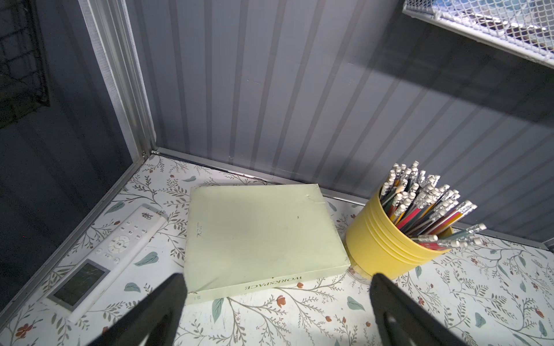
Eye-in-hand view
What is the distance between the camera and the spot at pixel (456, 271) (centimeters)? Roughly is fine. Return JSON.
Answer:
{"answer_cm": 43}
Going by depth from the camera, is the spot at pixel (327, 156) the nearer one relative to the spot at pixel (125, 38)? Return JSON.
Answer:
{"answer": false}
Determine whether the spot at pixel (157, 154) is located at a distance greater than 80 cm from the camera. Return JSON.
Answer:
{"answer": false}
